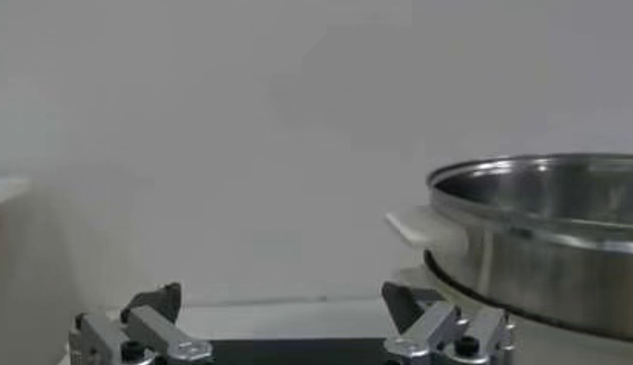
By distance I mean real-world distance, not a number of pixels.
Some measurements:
Operator: Point (503, 60) is how far from point (314, 209)? Reply in plain English.
Robot: Somewhere around 32.5 cm.
Operator: Say whether point (503, 60) is located less than 30 cm from the camera that shot this. Yes or no?
Robot: No.
Operator: Tell me the distance between the camera and point (359, 266). Reply in plain English.
Robot: Close to 75.3 cm.
Operator: the depth at point (314, 209)? Reply in plain English.
Robot: Its depth is about 73.0 cm.
